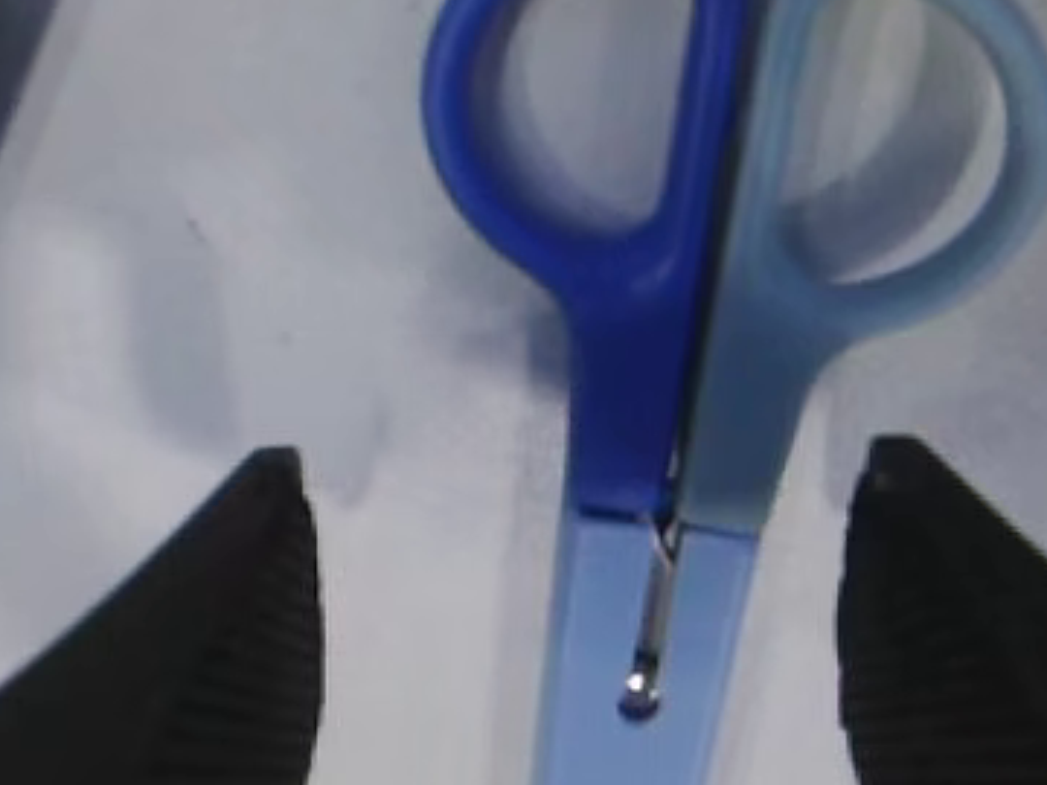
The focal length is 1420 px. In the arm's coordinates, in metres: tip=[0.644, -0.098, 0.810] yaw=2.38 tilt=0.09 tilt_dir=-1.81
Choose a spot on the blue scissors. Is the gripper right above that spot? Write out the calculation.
Blue scissors: at (682, 417)
Going straight down, the gripper lands at: (572, 448)
Error right in the image ≈ 0.010 m
Error up in the image ≈ 0.003 m
Image right, in the arm's axes = (cos(yaw), sin(yaw)) = (cos(2.38), sin(2.38)) = (-0.724, 0.690)
Image up, in the arm's axes = (-sin(yaw), cos(yaw)) = (-0.690, -0.724)
Move = error right * image right + error up * image up = 0.010 * (-0.724, 0.690) + 0.003 * (-0.690, -0.724) = (-0.009, 0.005) m
New position = tip + move = (0.644, -0.098) + (-0.009, 0.005) = (0.635, -0.093) m
Distance to move = sqrt((-0.009)^2 + 0.005^2) = 0.010 m
Lined up (within 0.02 m)? 0.010 < 0.02, so yes
